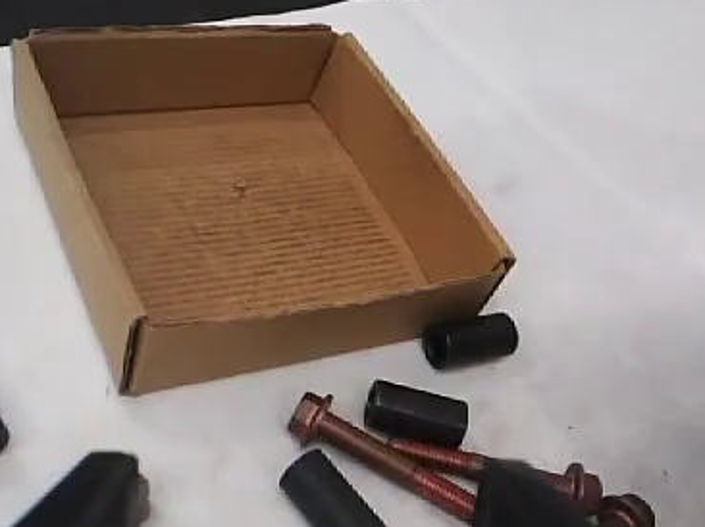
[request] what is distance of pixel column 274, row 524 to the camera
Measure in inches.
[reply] Looks like 11.8in.
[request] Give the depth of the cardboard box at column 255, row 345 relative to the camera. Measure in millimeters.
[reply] I'd estimate 325mm.
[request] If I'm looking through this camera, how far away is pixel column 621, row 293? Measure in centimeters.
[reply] 44.0cm or so.
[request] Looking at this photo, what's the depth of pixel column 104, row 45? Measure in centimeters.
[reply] Roughly 39.4cm.
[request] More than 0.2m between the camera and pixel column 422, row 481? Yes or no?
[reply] yes
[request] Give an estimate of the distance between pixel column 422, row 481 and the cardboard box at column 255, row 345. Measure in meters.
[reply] Roughly 0.073m.
